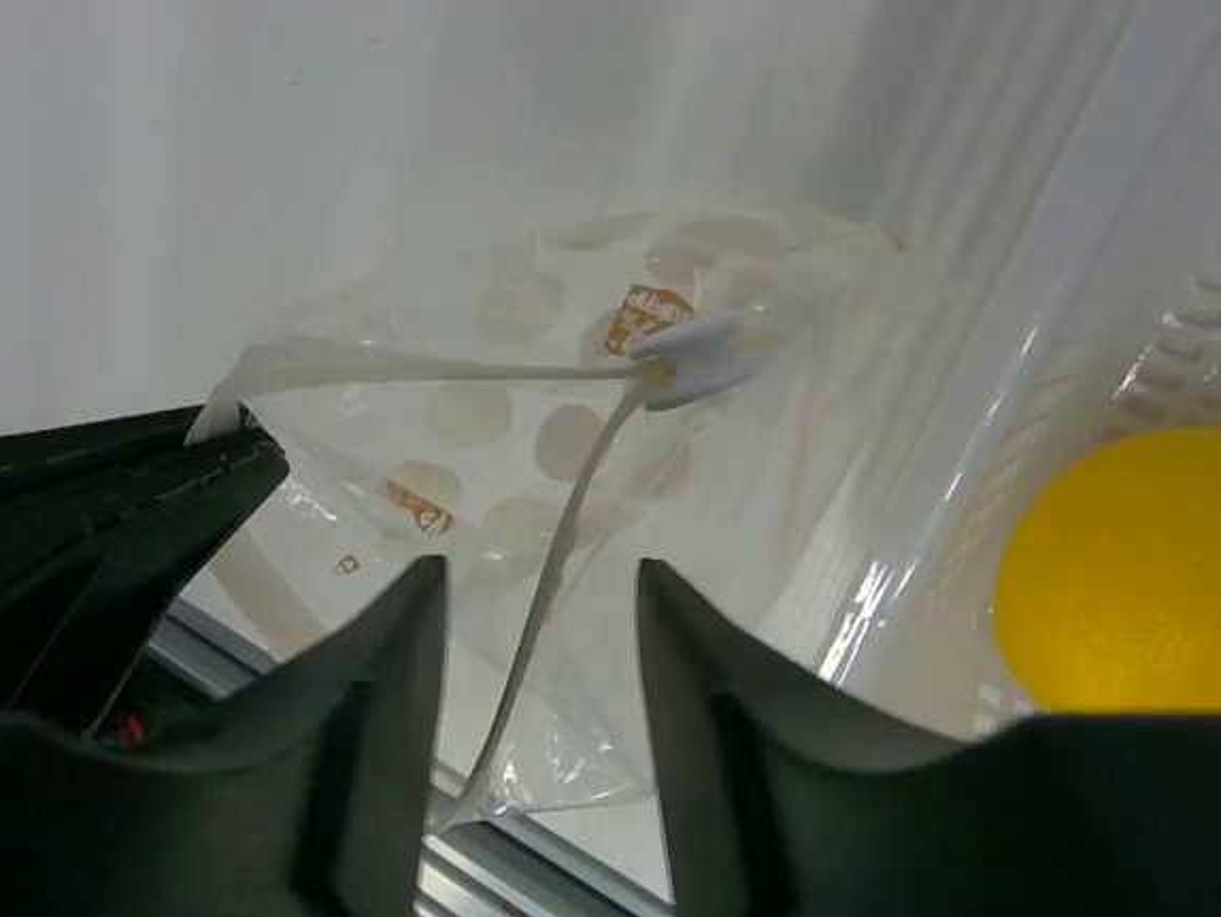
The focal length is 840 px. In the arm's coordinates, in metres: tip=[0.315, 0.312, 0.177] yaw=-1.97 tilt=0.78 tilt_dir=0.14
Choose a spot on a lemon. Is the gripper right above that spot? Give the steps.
Lemon: at (1109, 575)
Where the gripper would land: (755, 428)
Error right in the picture ≈ 0.100 m
Error up in the picture ≈ -0.019 m
Picture right, in the arm's axes = (cos(yaw), sin(yaw)) = (cos(-1.97), sin(-1.97)) = (-0.389, -0.921)
Picture up, in the arm's axes = (-sin(yaw), cos(yaw)) = (0.921, -0.389)
Move = error right × picture right + error up × picture up = 0.100 × (-0.389, -0.921) + (-0.019) × (0.921, -0.389) = (-0.056, -0.085) m
Target = tip + move = (0.315, 0.312) + (-0.056, -0.085) = (0.259, 0.227) m
Distance to move = √((-0.056)² + (-0.085)²) = 0.102 m
Lined up (within 0.02 m)? 0.102 ≥ 0.02, so no
